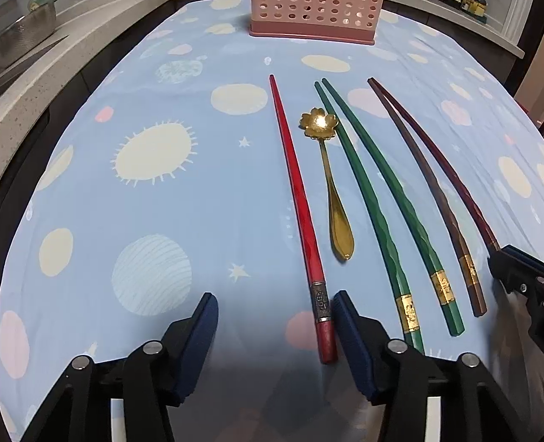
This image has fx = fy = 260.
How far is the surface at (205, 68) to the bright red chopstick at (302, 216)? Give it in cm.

20.1 cm.

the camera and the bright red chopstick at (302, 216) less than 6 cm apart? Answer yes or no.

No.

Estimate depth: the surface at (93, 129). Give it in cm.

18.9 cm.

